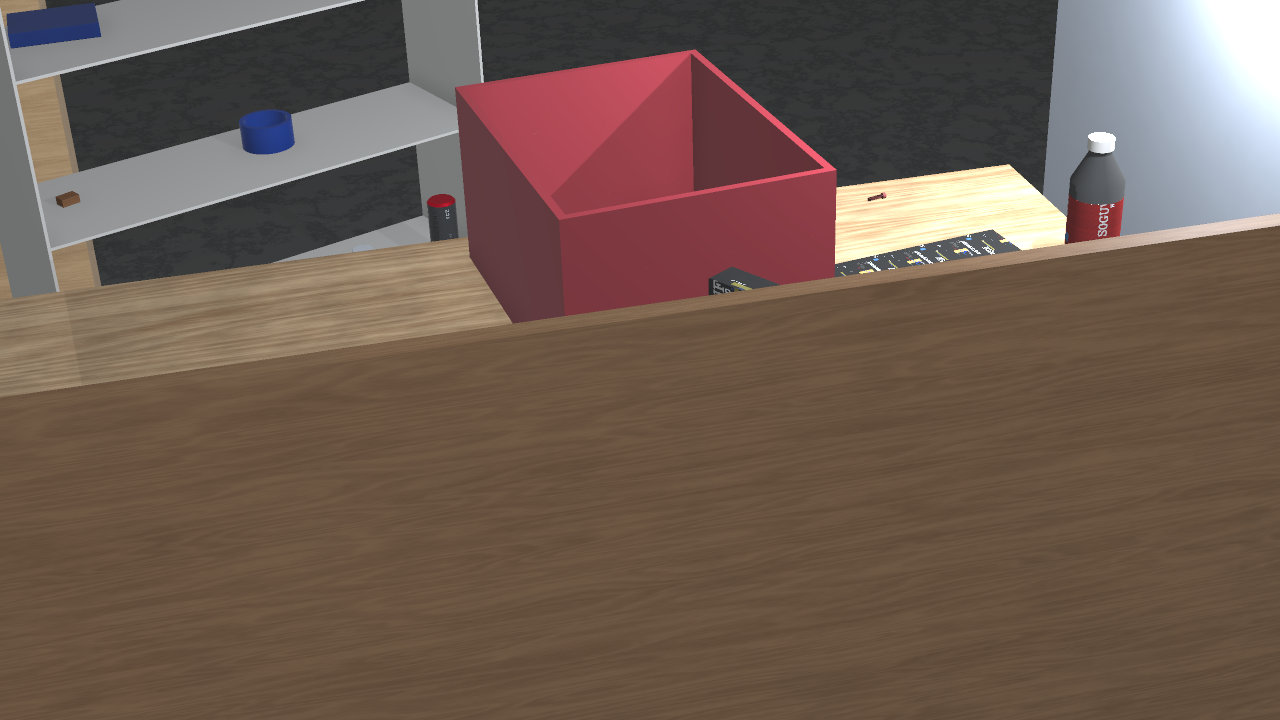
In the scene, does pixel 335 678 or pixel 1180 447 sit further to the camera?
pixel 1180 447

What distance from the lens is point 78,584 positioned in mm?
1321

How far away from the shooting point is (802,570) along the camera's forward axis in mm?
1475

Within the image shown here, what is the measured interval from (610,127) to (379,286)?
1.106ft

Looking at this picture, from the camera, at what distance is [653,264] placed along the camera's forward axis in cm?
187.8

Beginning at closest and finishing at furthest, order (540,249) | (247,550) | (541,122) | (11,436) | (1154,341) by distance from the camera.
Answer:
(11,436) < (247,550) < (1154,341) < (540,249) < (541,122)

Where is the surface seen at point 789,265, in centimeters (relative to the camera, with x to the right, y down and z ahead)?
(15.7, -9.9, 193.6)

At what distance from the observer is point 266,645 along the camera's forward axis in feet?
4.543

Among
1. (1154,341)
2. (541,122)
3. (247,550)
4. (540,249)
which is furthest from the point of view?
(541,122)

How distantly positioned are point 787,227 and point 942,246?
1.154 ft

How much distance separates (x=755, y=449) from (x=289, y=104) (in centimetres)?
381.9

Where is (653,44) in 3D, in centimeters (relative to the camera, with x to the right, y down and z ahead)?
(3.9, -90.9, 532.6)

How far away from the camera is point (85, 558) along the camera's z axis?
4.307ft

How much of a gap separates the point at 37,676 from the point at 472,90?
0.997 m

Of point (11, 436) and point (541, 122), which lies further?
point (541, 122)

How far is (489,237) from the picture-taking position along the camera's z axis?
2.129 metres

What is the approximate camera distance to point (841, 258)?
7.279ft

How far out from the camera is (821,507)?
4.757 ft

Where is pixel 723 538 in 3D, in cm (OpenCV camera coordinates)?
(6.5, 13.9, 144.1)

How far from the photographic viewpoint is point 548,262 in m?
1.891

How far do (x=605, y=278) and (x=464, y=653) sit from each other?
21.35 inches

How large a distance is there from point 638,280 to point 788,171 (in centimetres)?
23.7

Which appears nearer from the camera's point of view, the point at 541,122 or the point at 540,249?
the point at 540,249
